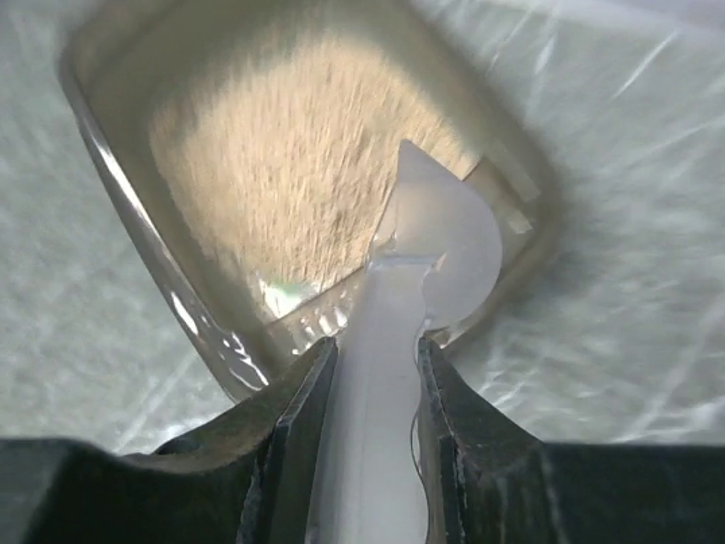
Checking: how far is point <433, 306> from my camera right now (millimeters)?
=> About 178 millimeters.
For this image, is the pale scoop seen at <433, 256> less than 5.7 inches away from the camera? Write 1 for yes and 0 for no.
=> 0
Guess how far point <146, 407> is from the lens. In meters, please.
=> About 0.421 meters.
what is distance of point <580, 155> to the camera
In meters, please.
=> About 0.399 meters.
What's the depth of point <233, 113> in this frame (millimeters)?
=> About 464 millimeters.
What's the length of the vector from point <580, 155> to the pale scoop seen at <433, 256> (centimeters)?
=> About 27.2 centimeters.
